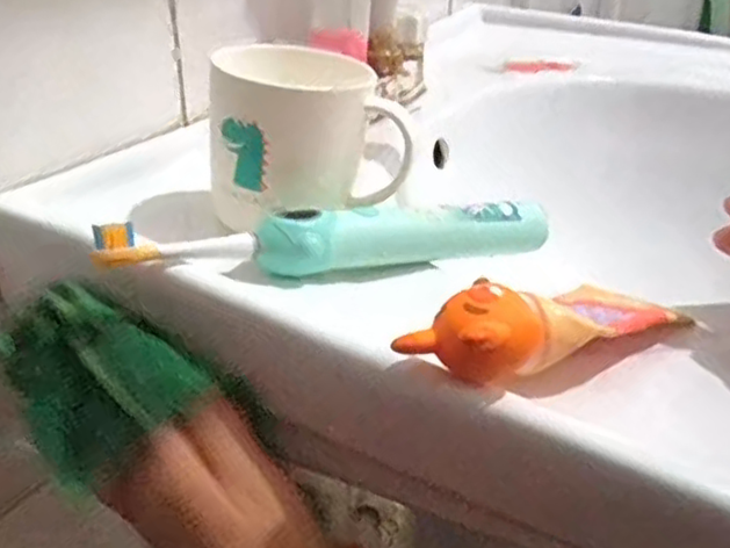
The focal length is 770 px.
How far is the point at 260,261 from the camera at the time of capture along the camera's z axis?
0.334 metres

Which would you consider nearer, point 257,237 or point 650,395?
point 650,395

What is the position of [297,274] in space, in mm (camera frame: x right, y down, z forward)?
(-30, 0, 336)

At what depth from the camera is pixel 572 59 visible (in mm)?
717

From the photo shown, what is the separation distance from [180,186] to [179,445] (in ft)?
0.570

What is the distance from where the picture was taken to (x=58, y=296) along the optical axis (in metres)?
0.325

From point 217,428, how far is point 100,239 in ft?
0.291

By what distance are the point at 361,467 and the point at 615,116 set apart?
442 millimetres

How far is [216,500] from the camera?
296 millimetres

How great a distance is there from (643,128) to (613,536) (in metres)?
0.448

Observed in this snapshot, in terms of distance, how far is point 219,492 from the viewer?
297mm

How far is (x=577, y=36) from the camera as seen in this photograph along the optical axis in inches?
29.39

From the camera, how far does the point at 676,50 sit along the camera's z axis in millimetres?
694

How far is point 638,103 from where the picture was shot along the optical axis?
64.7cm

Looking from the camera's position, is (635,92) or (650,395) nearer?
(650,395)

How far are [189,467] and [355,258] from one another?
0.377 ft

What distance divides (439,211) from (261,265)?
92 millimetres

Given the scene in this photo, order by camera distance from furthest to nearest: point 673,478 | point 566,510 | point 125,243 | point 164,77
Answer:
point 164,77
point 125,243
point 566,510
point 673,478

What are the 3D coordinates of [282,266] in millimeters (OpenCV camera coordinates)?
(-36, -3, 334)

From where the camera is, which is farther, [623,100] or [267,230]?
[623,100]

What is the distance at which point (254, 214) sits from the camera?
0.366 metres

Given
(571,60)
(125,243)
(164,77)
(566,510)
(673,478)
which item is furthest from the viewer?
(571,60)

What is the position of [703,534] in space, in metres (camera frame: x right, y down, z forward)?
(0.102, 0.079, 0.239)
